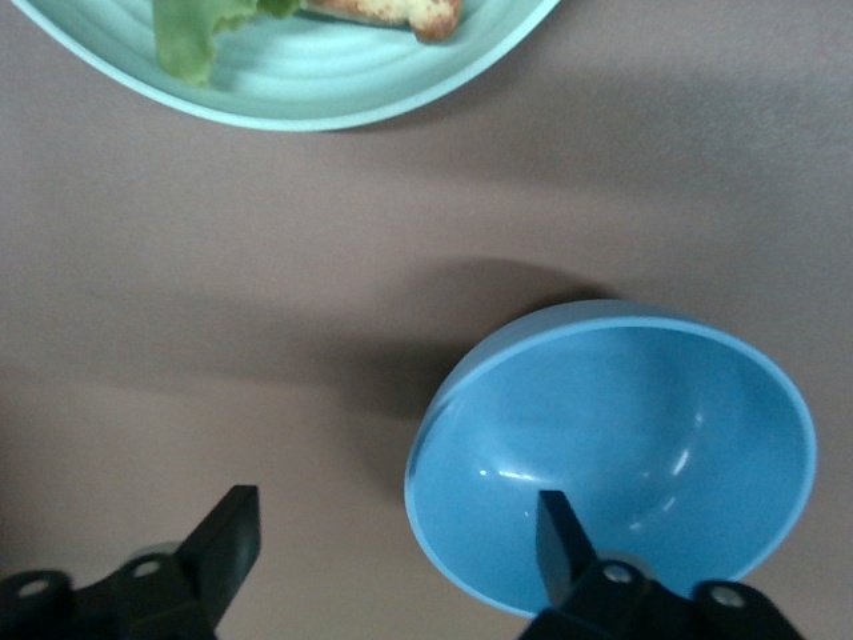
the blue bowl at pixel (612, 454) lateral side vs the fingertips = right
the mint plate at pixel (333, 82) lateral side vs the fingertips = left
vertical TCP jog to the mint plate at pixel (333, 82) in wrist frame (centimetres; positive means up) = +13.8
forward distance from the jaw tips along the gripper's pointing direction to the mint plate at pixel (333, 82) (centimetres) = 0.8
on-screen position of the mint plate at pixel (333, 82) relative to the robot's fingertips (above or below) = above
